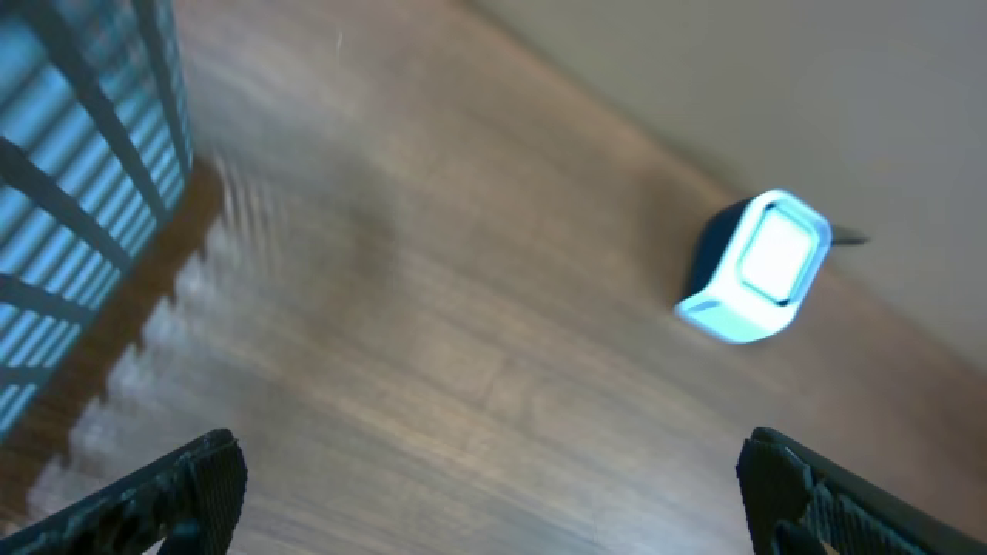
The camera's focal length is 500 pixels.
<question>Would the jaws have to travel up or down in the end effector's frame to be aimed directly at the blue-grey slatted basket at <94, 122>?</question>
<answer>Up.</answer>
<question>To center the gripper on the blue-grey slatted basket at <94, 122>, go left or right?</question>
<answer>Left.</answer>
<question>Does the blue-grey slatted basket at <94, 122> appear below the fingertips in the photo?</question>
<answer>No.</answer>
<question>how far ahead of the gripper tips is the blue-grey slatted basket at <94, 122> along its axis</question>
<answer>Approximately 133 millimeters.</answer>
